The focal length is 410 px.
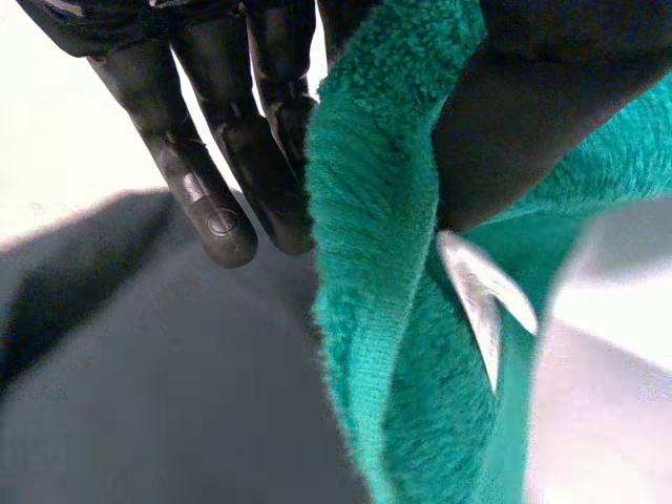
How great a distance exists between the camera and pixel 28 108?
1.594 feet

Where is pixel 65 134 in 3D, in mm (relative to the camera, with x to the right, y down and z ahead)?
(-339, -151, 510)

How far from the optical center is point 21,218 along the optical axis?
20.23 inches

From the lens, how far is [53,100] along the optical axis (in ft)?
1.62

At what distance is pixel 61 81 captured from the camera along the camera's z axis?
1.615 ft

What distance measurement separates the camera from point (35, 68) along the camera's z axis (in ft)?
1.57

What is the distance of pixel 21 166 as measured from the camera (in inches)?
19.63

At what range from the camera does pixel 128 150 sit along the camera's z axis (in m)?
0.55

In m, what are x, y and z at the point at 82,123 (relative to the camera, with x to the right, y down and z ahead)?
(-0.320, -0.166, 0.514)

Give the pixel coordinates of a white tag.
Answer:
[478, 289]

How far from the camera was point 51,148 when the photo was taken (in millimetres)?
507
